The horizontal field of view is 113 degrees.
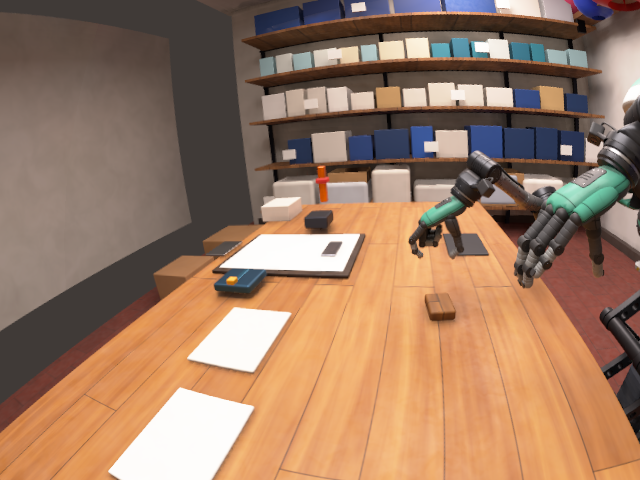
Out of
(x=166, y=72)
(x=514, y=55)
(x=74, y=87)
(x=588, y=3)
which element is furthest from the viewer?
(x=166, y=72)

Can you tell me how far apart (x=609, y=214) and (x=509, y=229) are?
1304mm

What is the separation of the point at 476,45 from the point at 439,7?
0.553m

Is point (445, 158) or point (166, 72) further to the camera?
point (166, 72)

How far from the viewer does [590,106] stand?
2.797m

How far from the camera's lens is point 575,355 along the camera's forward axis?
0.467 m

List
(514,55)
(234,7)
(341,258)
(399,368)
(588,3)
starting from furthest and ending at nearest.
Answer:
(234,7), (514,55), (588,3), (341,258), (399,368)

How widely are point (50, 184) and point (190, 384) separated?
3448mm

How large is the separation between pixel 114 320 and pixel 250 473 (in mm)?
2432

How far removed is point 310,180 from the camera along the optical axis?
350.3 centimetres

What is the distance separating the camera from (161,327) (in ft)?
2.419

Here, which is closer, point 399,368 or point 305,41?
point 399,368

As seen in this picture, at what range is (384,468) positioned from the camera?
0.352 meters

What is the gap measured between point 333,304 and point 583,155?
11.386ft

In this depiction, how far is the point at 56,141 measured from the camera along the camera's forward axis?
2612 millimetres

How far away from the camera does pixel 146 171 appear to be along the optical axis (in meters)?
4.077

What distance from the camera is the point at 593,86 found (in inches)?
103.20

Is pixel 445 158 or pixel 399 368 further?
pixel 445 158

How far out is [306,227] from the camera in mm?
1350

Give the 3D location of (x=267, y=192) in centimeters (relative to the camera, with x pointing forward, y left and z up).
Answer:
(435.2, 71.3, 64.5)

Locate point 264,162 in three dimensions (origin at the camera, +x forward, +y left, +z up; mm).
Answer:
(4218, 741, 1034)

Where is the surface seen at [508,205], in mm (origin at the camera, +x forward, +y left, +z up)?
(3013, -1979, 362)

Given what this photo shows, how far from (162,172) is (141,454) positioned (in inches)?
186.50
